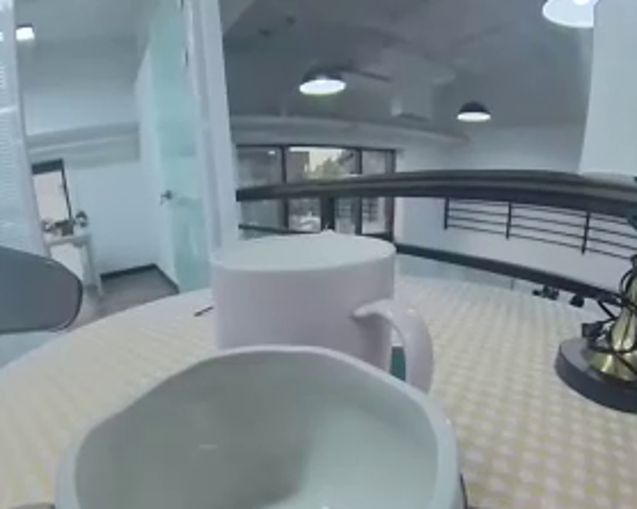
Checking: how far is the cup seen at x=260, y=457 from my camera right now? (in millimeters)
98 millimeters
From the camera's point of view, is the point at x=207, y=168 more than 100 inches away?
no
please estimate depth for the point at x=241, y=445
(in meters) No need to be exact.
0.10 meters
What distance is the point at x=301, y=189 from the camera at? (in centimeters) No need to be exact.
151 centimeters
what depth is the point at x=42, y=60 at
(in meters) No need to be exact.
3.00 meters
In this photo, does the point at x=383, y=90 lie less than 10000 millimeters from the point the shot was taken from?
yes
